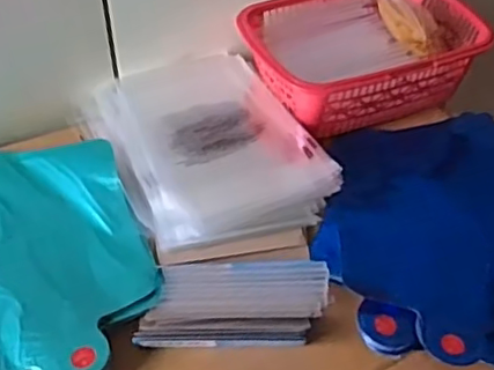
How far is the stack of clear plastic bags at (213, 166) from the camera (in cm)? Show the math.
Opposite edges: (134, 211), (335, 161)
True size ≈ 17.8 cm
Size in the image = √((335 − 134)² + (211 − 161)²) = 207 px
Focal length ≈ 690 px
Depth = focal length × true size / size in the image = 690 × 17.8 / 207 = 59.3 cm
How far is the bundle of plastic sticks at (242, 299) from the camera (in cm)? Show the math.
Opposite edges: (141, 316), (324, 313)
True size ≈ 12.7 cm
Size in the image = √((324 − 141)² + (316 − 313)²) = 183 px
Depth = focal length × true size / size in the image = 690 × 12.7 / 183 = 47.9 cm
